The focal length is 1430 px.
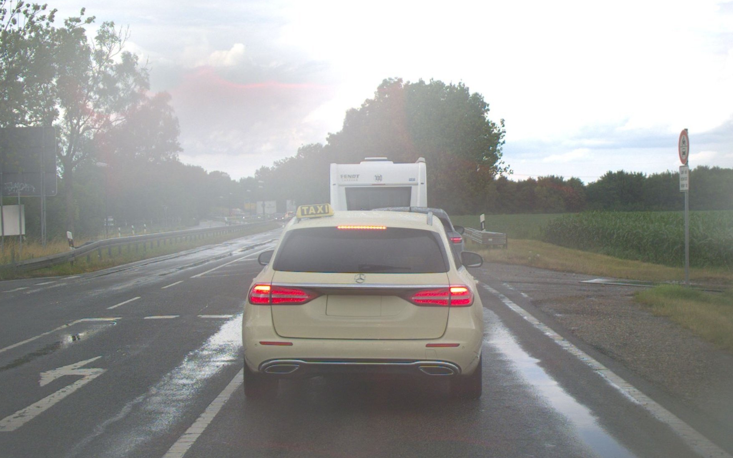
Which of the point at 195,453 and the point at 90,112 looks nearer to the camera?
the point at 195,453

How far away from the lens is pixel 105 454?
347 inches

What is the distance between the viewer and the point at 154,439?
9479mm

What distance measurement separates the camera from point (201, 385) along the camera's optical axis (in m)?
12.1

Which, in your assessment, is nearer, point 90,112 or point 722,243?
point 722,243

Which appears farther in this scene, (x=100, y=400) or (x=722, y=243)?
(x=722, y=243)

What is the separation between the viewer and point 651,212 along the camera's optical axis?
206 feet

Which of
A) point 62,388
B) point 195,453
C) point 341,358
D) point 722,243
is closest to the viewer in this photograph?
point 195,453

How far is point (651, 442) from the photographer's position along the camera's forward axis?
9301 mm

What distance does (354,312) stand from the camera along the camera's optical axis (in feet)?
32.7

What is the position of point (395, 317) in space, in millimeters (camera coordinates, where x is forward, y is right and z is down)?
(10067, 203, 622)

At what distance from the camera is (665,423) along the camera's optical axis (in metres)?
9.91

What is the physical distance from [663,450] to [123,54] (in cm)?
6350

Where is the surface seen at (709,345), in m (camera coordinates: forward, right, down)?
(17.01, 4.08, 1.38)

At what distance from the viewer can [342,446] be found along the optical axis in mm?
9553

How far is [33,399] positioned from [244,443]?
107 inches

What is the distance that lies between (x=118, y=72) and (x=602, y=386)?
57555mm

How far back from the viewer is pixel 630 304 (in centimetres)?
2341

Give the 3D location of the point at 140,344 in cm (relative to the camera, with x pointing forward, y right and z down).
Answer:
(1604, -253, 129)

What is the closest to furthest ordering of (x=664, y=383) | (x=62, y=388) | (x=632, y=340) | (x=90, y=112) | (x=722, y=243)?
(x=62, y=388) < (x=664, y=383) < (x=632, y=340) < (x=722, y=243) < (x=90, y=112)

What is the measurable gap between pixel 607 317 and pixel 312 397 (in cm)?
1116

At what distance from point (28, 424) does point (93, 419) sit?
1.71ft

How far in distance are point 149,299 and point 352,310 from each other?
14892mm
